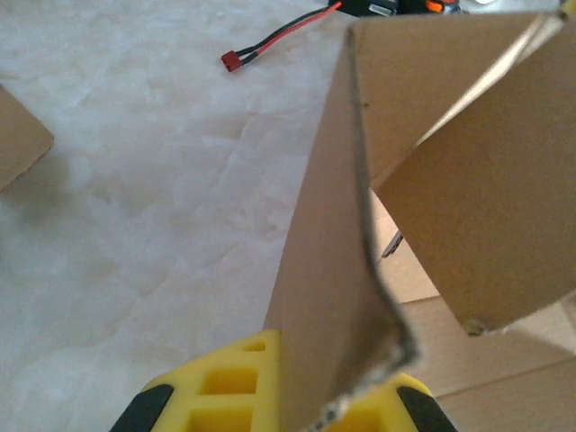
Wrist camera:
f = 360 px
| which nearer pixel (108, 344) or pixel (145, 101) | Pixel (108, 344) |
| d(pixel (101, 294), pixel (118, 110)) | 13 cm |
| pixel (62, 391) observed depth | 16 cm |
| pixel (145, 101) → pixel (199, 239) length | 12 cm |
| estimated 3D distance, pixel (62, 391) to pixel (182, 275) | 8 cm |
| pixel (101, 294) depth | 19 cm |
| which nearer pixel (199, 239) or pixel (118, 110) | Pixel (199, 239) |
